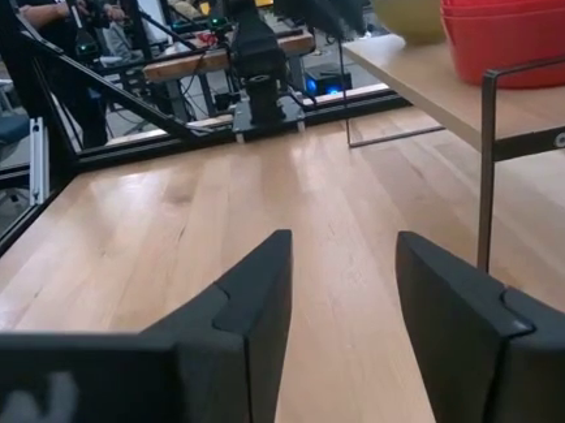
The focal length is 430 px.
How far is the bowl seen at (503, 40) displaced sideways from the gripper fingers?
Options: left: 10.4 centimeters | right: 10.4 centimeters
right: 10.4 centimeters
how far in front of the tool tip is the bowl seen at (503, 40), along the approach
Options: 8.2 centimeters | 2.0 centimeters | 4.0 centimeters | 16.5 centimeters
16.5 centimeters
